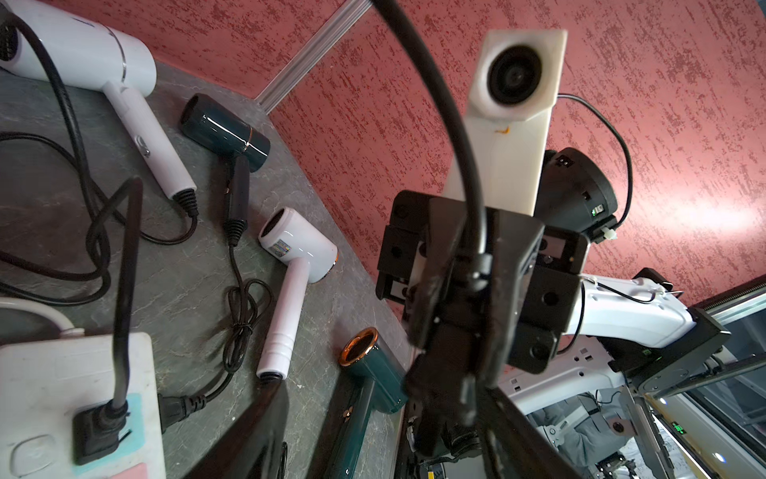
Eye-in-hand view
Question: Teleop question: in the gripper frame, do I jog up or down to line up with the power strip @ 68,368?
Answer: Down

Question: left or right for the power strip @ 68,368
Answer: left

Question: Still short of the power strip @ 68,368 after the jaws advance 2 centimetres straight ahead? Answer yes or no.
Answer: Yes

